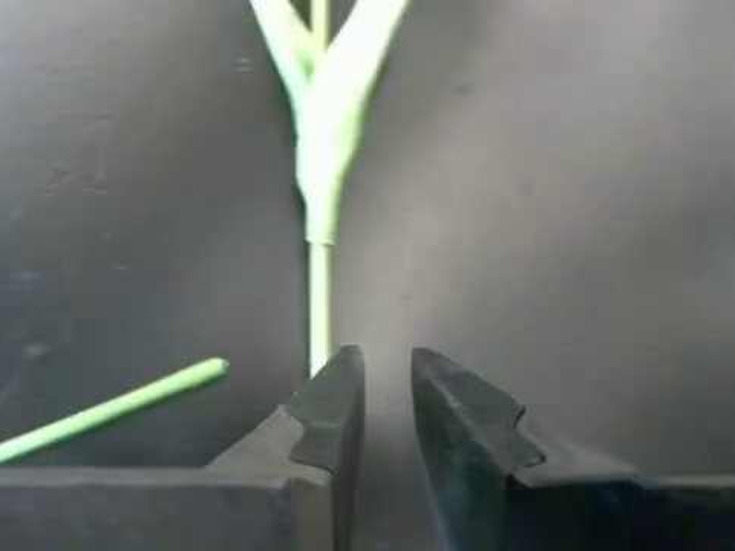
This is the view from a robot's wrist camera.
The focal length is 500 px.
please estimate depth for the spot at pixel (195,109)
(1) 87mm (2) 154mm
2
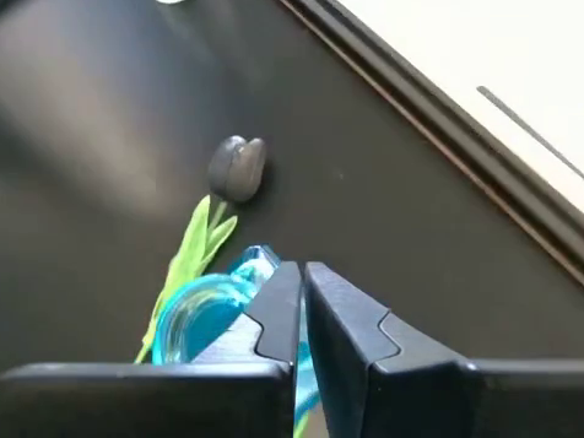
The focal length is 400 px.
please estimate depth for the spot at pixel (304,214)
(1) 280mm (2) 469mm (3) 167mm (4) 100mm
1
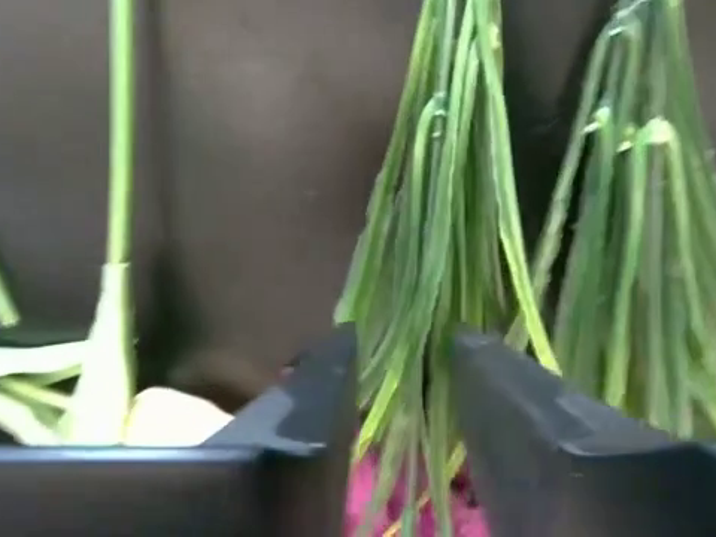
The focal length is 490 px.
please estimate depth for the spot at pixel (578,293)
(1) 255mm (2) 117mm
2
